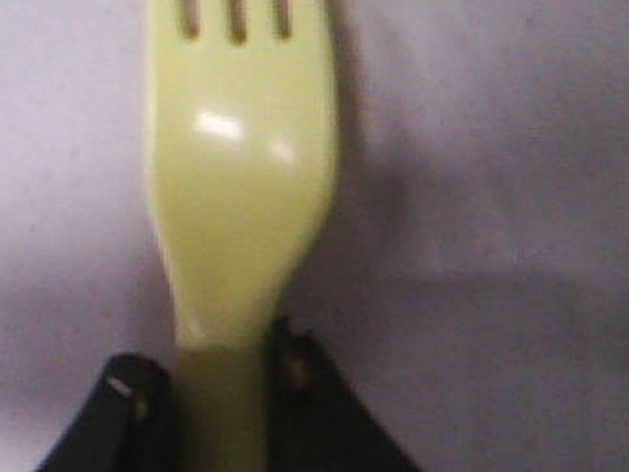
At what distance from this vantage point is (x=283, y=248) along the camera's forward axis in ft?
0.36

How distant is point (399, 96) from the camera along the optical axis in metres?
0.12

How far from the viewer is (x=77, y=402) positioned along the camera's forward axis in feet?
0.43

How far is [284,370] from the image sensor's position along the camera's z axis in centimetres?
10.7

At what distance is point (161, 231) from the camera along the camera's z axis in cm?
11.2

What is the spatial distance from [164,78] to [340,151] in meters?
0.02

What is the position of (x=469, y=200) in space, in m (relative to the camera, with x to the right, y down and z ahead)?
(0.019, -0.004, 0.118)

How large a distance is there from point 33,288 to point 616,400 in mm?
76

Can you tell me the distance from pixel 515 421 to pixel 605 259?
23 mm

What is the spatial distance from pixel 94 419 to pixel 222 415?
21mm

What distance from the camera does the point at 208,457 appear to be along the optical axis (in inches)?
4.39

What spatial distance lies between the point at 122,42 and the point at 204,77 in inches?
0.66

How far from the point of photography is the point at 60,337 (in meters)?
0.13

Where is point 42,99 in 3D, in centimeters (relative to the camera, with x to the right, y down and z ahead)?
(-3.6, -1.8, 12.2)

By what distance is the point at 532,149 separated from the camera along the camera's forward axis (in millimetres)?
114

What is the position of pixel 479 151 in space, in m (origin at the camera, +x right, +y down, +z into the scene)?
(0.020, -0.010, 0.116)

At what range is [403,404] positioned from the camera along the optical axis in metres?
0.12

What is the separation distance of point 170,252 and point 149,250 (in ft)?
0.05
